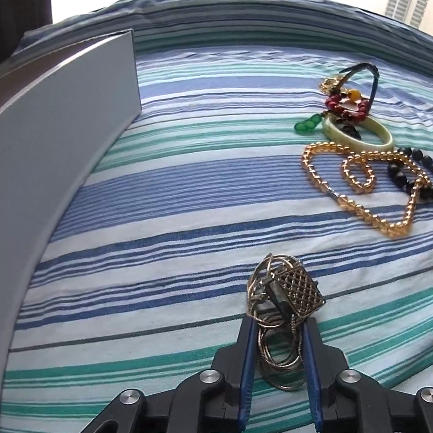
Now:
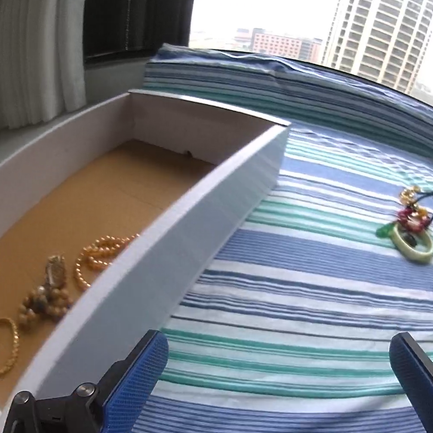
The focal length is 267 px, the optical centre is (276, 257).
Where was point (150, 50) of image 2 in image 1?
[15, 47]
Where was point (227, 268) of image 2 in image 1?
[61, 251]
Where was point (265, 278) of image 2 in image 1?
[110, 246]
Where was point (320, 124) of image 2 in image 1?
[205, 46]
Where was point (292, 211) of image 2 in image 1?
[159, 136]
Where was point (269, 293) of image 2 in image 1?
[119, 268]
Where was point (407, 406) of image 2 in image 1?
hidden
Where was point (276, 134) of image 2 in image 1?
[102, 43]
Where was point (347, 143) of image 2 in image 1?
[241, 53]
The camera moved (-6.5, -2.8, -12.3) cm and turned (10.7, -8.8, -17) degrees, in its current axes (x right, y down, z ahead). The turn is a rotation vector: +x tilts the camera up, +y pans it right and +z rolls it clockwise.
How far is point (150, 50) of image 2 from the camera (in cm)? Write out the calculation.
In image 1: (15, 47)
Lens distortion: too large to triangulate
Estimated depth ≈ 57.8 cm
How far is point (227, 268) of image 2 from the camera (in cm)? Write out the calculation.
In image 1: (61, 251)
Lens distortion: too large to triangulate
Estimated depth ≈ 28.2 cm
